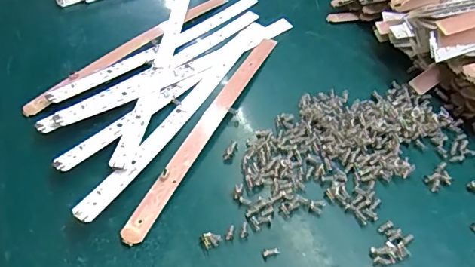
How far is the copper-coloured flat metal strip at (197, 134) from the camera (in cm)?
41.2
